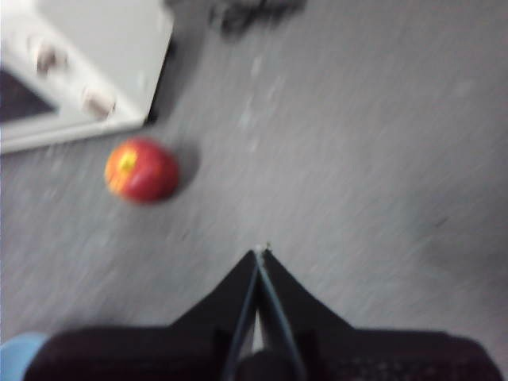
which way in the cam pic up or down so the jaws face the blue bowl near 18,354
To be aimed dead at the blue bowl near 18,354, I should move in my camera view down.
What's the fingertip-to-target distance if the target is the apple near 141,171?
From the end effector fingertips to the apple near 141,171 it is 27 cm.
fingertips to the blue bowl near 18,354, forward component along the tool axis only?
Along the gripper's pointing direction, the blue bowl near 18,354 lies ahead of the fingertips by 14 cm.
By how much, and which way, is the blue bowl near 18,354 off to the side of the gripper?
Lining my fingers up with the blue bowl near 18,354 takes a sideways move of 23 cm left.
